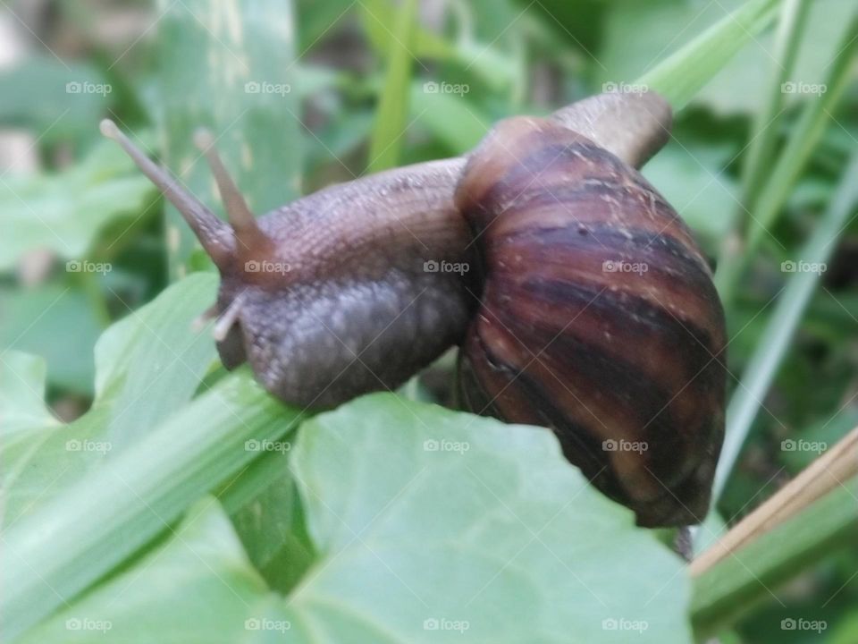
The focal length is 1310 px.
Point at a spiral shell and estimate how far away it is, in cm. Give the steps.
Location: (594, 317)
Edge pixels: (508, 121), (684, 521)
Span in the image = √((684 - 508)² + (521 - 121)²) = 437 px
Real span ≈ 6.0 cm
Distance from the camera = focal length · real span / span in the image = 1310 · 6.0 / 437 = 18.0 cm
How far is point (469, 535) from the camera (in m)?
0.146
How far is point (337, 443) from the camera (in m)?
0.154
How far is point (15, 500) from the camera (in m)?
0.162
